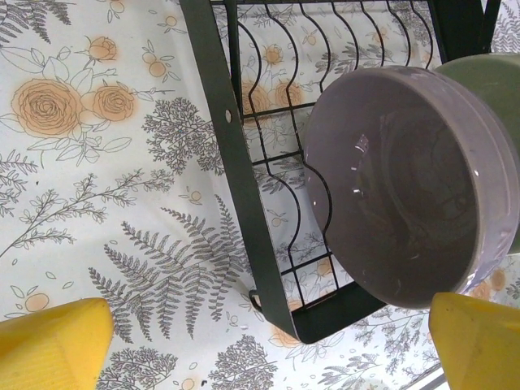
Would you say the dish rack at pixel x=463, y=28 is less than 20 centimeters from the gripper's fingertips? no
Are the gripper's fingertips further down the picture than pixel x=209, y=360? no
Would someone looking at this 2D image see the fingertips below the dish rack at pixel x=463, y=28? yes
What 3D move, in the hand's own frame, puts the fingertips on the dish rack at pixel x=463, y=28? 20.0 centimeters right, 8.6 centimeters up and 29.0 centimeters forward
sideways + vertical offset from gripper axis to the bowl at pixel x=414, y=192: 10.8 centimeters right and 2.6 centimeters down
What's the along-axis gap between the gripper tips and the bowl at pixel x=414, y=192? 13.7 centimeters
